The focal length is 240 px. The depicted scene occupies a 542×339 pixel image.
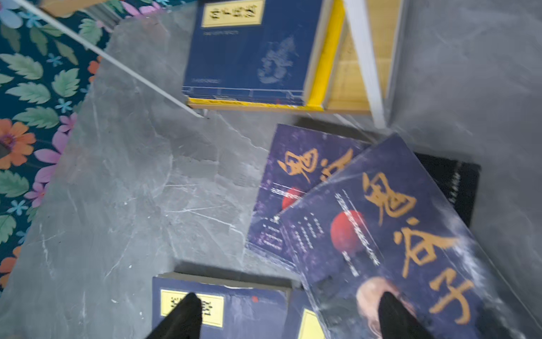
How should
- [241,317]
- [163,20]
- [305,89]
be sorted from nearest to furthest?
[305,89]
[241,317]
[163,20]

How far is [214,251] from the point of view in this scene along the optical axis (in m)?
0.325

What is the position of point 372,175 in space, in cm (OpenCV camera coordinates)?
(9.3, 0.5, 21.3)

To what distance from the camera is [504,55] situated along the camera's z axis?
0.734 feet

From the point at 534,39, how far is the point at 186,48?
512 millimetres

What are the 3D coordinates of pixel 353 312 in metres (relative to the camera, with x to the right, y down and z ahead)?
(0.073, 0.117, 0.206)

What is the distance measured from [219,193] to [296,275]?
152 millimetres

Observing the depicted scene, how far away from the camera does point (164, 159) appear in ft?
1.387

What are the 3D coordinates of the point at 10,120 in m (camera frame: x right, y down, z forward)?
(-0.589, -0.105, 0.586)

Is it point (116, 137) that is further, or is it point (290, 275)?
point (116, 137)

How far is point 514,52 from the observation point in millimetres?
220

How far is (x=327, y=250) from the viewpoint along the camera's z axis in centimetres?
22.8

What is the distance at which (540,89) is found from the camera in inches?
8.00

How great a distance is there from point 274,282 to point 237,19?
303 millimetres

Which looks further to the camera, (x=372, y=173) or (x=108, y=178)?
(x=108, y=178)

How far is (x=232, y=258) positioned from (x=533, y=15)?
1.343 feet

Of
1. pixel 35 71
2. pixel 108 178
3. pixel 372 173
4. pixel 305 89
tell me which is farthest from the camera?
pixel 35 71

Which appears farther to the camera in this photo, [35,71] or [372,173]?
[35,71]

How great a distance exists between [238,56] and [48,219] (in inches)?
21.79

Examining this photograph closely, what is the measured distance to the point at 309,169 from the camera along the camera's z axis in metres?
0.268

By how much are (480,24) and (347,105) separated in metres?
0.166

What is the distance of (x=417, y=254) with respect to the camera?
189 mm

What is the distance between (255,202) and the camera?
29.0 cm
